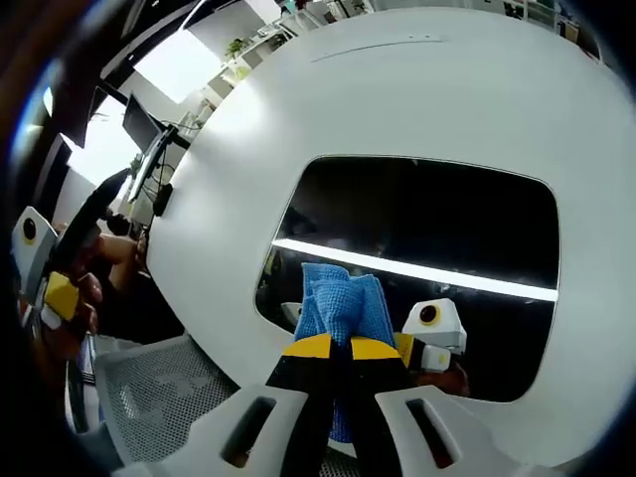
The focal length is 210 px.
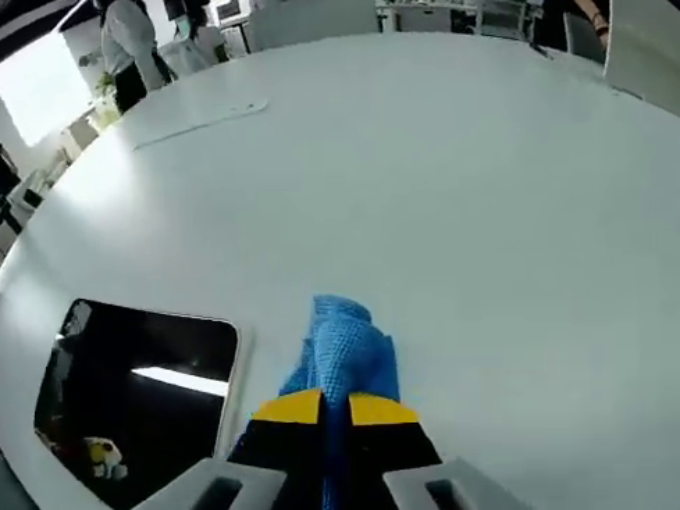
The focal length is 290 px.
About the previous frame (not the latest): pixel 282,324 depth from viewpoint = 15.7 cm
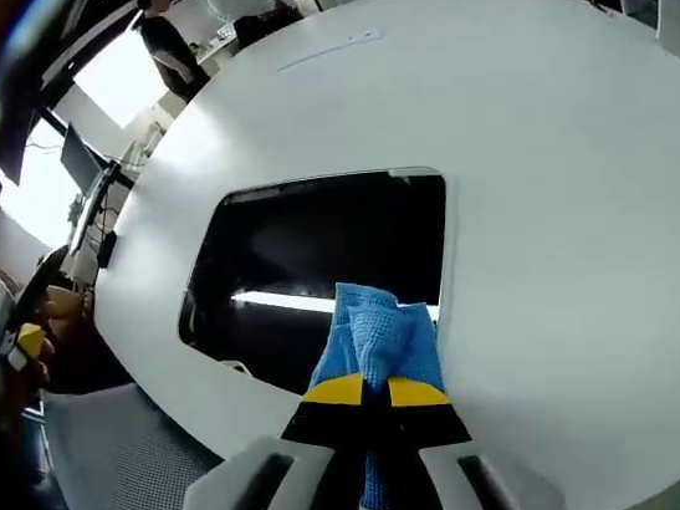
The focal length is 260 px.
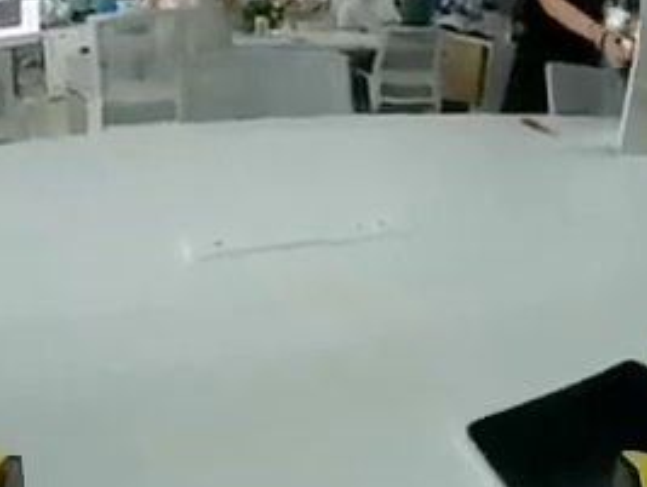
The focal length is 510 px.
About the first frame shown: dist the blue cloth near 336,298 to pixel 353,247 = 5.4 cm
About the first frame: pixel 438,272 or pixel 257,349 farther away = pixel 257,349
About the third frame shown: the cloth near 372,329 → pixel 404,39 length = 40.9 cm
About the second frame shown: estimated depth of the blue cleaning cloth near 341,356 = 10.4 cm
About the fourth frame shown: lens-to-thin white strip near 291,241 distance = 71.9 cm
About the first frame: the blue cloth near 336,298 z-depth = 10.5 cm
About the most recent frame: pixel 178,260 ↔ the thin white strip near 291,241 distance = 16.0 cm
